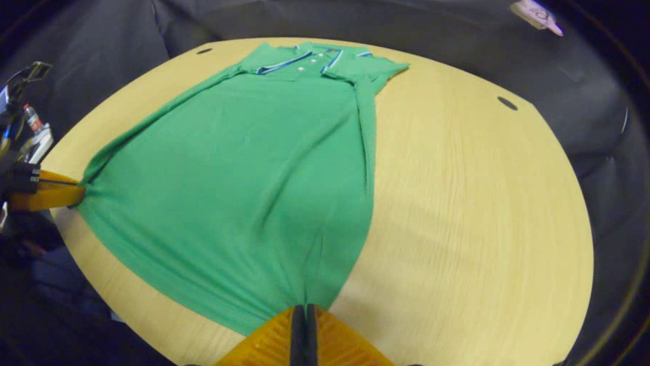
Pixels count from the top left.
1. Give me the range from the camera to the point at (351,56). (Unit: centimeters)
42.6 centimetres.
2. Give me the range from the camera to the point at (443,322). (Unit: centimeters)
12.0 centimetres.
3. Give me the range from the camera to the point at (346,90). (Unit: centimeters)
31.0 centimetres.
